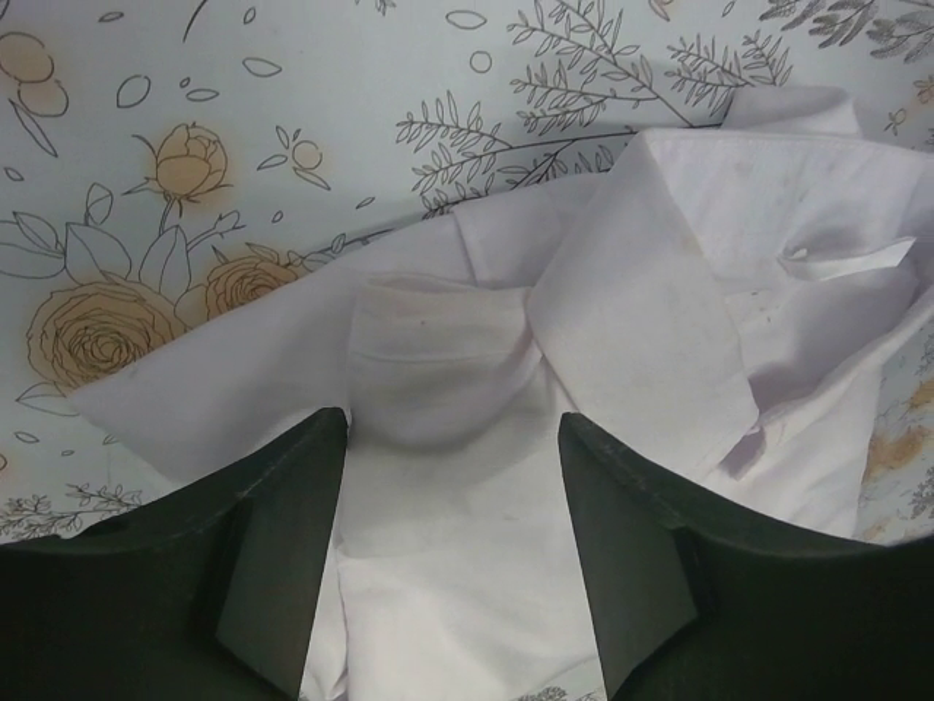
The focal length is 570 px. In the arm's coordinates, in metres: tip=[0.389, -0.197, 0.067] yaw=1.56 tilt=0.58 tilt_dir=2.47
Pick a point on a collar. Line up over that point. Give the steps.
Collar: pixel (657, 279)
Where the gripper would land: (434, 404)
Gap right in the picture ≈ 0.056 m
Gap up in the picture ≈ 0.035 m
Picture right, in the arm's axes = (cos(yaw), sin(yaw)) = (cos(1.56), sin(1.56)) = (0.011, 1.000)
Picture up, in the arm's axes = (-sin(yaw), cos(yaw)) = (-1.000, 0.011)
Move = gap right * picture right + gap up * picture up = 0.056 * (0.011, 1.000) + 0.035 * (-1.000, 0.011) = (-0.034, 0.056) m
New position = tip + move = (0.389, -0.197) + (-0.034, 0.056) = (0.355, -0.141) m
Length of the move = sqrt((-0.034)^2 + 0.056^2) = 0.066 m
Lined up before the move (within 0.02 m)? 0.066 >= 0.02, so no
